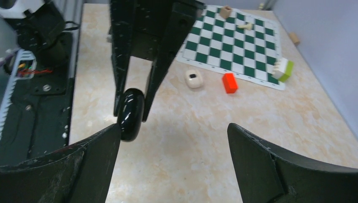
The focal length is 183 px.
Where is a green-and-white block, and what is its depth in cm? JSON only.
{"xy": [284, 69], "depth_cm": 52.6}
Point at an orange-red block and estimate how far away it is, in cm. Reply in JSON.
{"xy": [230, 82], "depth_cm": 47.8}
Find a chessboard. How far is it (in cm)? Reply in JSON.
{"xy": [236, 40], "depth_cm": 60.4}
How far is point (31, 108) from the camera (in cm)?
37.8
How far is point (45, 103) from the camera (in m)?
0.393
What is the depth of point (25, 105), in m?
0.379
